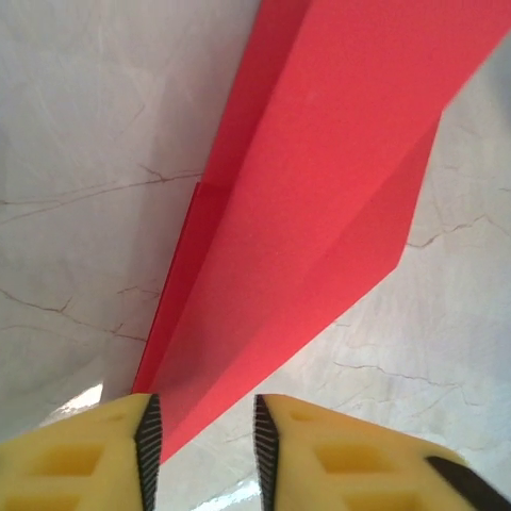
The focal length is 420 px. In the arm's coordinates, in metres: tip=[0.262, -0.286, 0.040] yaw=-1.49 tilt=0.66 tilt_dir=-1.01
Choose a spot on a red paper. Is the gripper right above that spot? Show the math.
Red paper: pixel (317, 64)
Where the gripper would land: (159, 378)
Offset right in the picture ~ 0.052 m
Offset up in the picture ~ 0.085 m
Picture right, in the arm's axes = (cos(yaw), sin(yaw)) = (cos(-1.49), sin(-1.49)) = (0.081, -0.997)
Picture up, in the arm's axes = (-sin(yaw), cos(yaw)) = (0.997, 0.081)
Move = offset right * picture right + offset up * picture up = 0.052 * (0.081, -0.997) + 0.085 * (0.997, 0.081) = (0.089, -0.045) m
Target = tip + move = (0.262, -0.286) + (0.089, -0.045) = (0.351, -0.331) m
Length of the move = sqrt(0.089**2 + (-0.045)**2) = 0.100 m
Lined up (within 0.02 m)? 0.100 >= 0.02, so no
